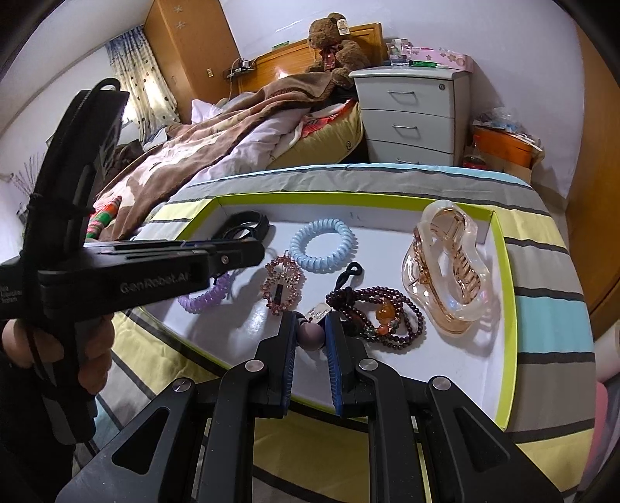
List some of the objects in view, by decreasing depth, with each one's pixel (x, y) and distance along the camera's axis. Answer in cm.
brown blanket: [193, 148], 91.7 cm
gray drawer cabinet: [410, 115], 68.7 cm
blue spiral hair tie: [331, 262], 17.6 cm
white green tray: [482, 362], 10.3 cm

